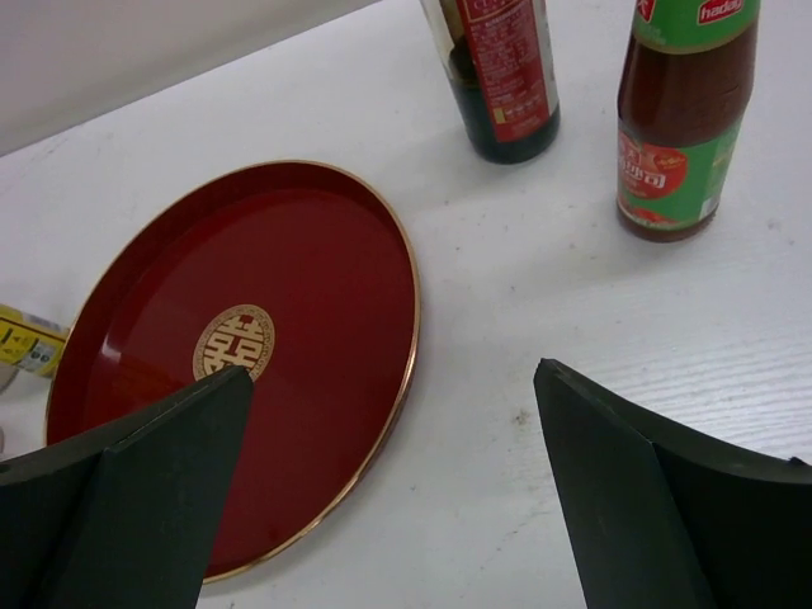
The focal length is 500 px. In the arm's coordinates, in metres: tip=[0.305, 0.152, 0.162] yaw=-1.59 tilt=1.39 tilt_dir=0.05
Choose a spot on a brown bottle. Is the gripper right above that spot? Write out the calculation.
Brown bottle: pixel (687, 83)
Spot straight below the gripper: (498, 466)
Error right in the image ≈ 0.112 m
Error up in the image ≈ 0.115 m
Image right, in the arm's axes = (cos(yaw), sin(yaw)) = (cos(-1.59), sin(-1.59)) = (-0.019, -1.000)
Image up, in the arm's axes = (-sin(yaw), cos(yaw)) = (1.000, -0.019)
Move = error right × image right + error up × image up = 0.112 × (-0.019, -1.000) + 0.115 × (1.000, -0.019) = (0.113, -0.114) m
New position = tip + move = (0.305, 0.152) + (0.113, -0.114) = (0.418, 0.038) m
Length of the move = √(0.113² + (-0.114)²) = 0.161 m
Lined up (within 0.02 m)? 0.161 ≥ 0.02, so no
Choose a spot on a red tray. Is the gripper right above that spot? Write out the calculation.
Red tray: pixel (277, 272)
Spot straight below the gripper: (498, 466)
Error right in the image ≈ -0.151 m
Error up in the image ≈ 0.152 m
Image right, in the arm's axes = (cos(yaw), sin(yaw)) = (cos(-1.59), sin(-1.59)) = (-0.019, -1.000)
Image up, in the arm's axes = (-sin(yaw), cos(yaw)) = (1.000, -0.019)
Move = error right × image right + error up × image up = -0.151 × (-0.019, -1.000) + 0.152 × (1.000, -0.019) = (0.155, 0.148) m
New position = tip + move = (0.305, 0.152) + (0.155, 0.148) = (0.460, 0.300) m
Length of the move = √(0.155² + 0.148²) = 0.214 m
Lined up (within 0.02 m)? 0.214 ≥ 0.02, so no
